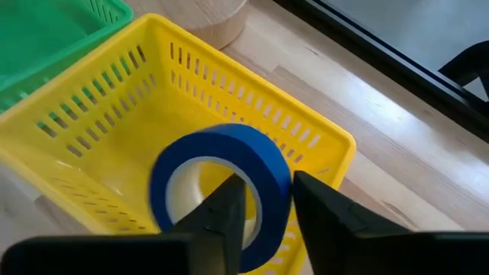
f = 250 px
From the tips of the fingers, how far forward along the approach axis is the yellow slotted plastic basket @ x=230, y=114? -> 8.2 cm
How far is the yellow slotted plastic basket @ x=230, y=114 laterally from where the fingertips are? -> left 2.5 cm
